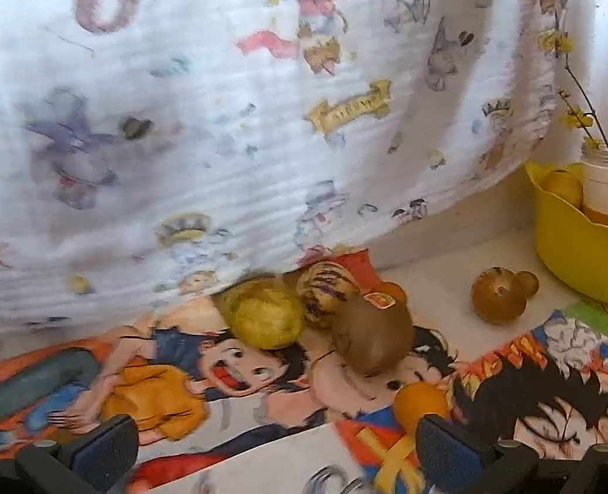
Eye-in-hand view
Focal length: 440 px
> The spot at pixel (279, 239) is how far from the camera?
325 mm
> Which is the more distant of the spot at pixel (350, 34) and the spot at pixel (212, 487)?
the spot at pixel (350, 34)
> From the camera, how far is the spot at pixel (344, 24)?
268 mm
